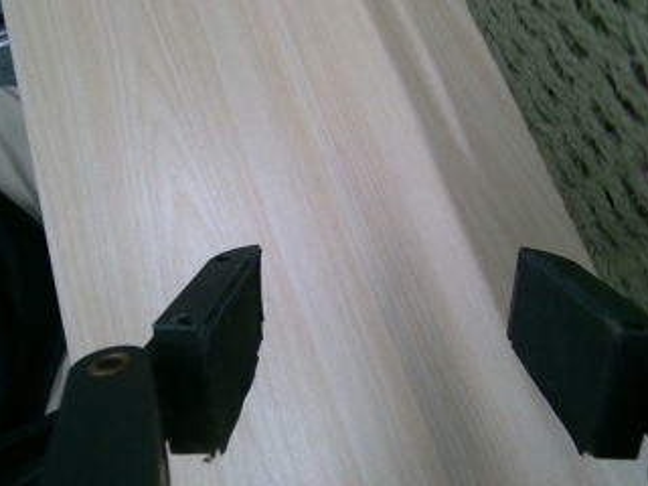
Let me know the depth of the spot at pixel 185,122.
22.3 cm

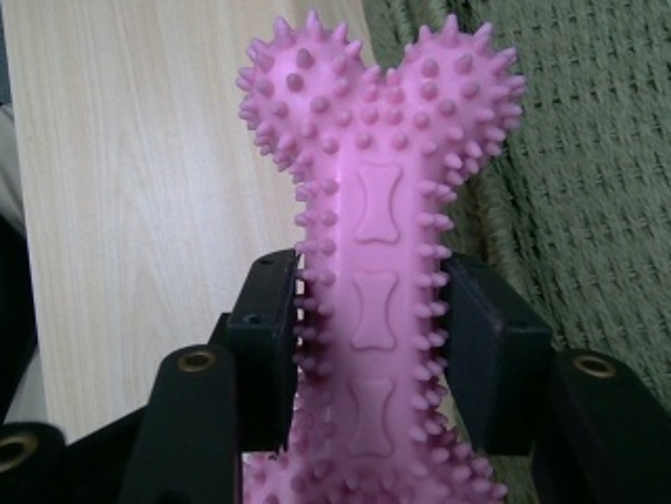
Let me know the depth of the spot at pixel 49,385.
25.7 cm

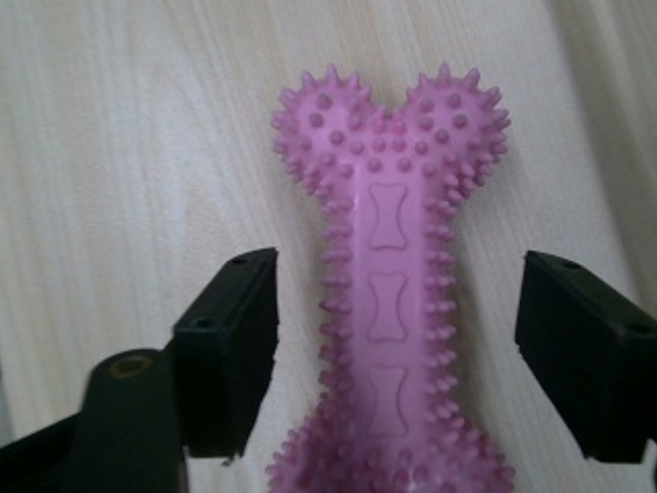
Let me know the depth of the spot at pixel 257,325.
8.1 cm

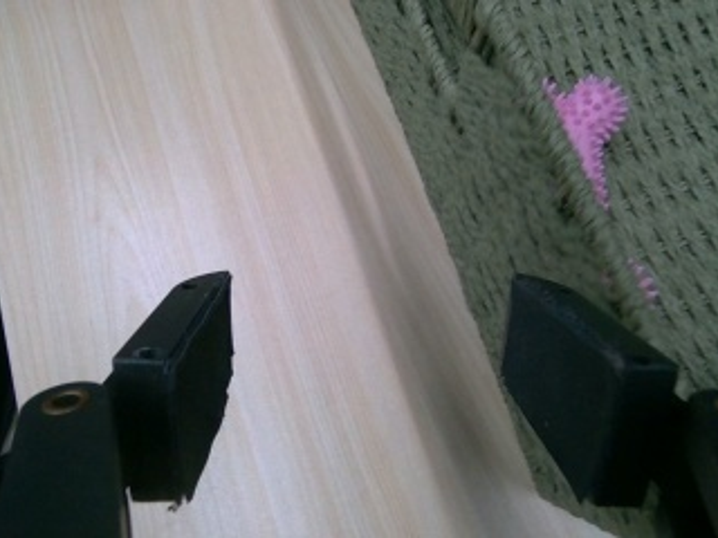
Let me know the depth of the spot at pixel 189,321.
7.8 cm

